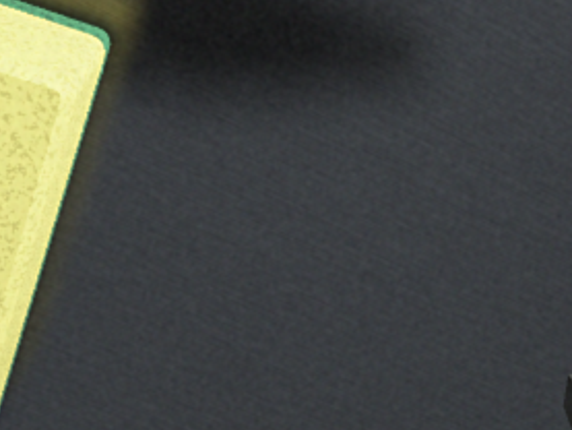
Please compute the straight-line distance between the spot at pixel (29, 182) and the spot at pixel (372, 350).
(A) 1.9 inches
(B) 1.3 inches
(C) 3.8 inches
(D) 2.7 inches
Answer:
C
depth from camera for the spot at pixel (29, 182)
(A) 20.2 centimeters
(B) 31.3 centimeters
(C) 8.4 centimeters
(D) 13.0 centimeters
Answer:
D
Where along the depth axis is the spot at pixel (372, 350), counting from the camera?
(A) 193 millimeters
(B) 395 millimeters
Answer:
A
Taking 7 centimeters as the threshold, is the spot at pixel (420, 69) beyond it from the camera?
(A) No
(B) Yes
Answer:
B
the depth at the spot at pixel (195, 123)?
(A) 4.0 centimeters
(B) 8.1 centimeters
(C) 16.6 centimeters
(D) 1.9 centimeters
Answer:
C
